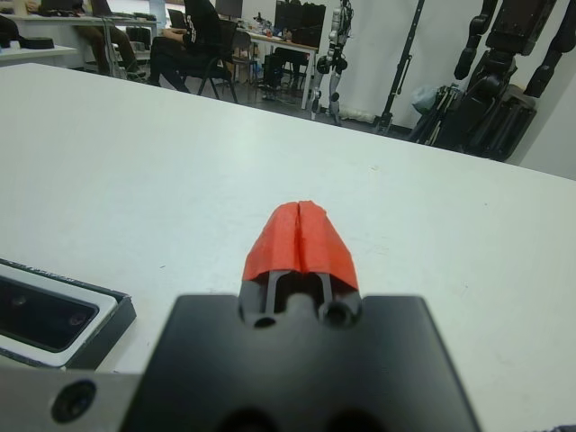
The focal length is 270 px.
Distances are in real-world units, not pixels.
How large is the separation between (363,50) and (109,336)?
11.582ft

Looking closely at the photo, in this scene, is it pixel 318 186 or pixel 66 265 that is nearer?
pixel 66 265

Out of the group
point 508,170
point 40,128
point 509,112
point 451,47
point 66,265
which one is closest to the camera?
point 66,265

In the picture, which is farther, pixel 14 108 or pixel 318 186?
pixel 14 108

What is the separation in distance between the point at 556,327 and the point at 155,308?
309 mm

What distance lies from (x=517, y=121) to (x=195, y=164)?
2.930 meters

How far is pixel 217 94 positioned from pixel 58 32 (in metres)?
1.530

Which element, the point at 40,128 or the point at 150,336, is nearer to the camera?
the point at 150,336

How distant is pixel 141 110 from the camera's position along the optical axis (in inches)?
19.12

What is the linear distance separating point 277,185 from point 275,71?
3877 mm

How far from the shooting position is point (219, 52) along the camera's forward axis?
2411 millimetres

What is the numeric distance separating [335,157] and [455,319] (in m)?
0.307

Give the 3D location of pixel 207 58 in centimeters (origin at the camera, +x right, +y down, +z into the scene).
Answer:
(-79.8, -156.0, 239.8)

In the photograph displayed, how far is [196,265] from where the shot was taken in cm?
20.9

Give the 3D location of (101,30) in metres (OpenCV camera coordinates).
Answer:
(-2.086, -2.167, 2.791)

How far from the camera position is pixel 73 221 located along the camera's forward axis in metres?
0.227

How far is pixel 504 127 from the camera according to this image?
2.323 metres

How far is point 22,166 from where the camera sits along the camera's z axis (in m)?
0.284

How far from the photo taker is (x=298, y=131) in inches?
20.33

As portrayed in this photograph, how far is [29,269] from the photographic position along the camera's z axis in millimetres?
159

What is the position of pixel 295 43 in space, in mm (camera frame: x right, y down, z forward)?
(-11, -2312, 3267)

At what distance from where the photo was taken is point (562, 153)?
83.00 inches

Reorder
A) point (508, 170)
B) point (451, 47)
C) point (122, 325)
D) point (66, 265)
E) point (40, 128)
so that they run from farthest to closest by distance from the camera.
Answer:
point (451, 47), point (508, 170), point (40, 128), point (66, 265), point (122, 325)
